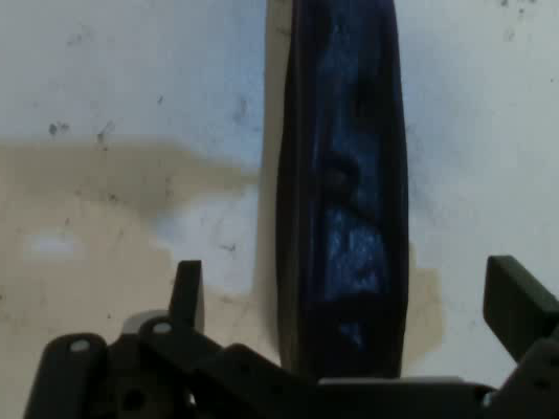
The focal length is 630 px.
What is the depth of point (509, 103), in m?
0.234
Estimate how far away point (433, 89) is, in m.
0.232
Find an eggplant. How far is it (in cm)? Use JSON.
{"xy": [341, 233], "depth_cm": 18.6}
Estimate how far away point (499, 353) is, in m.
0.237
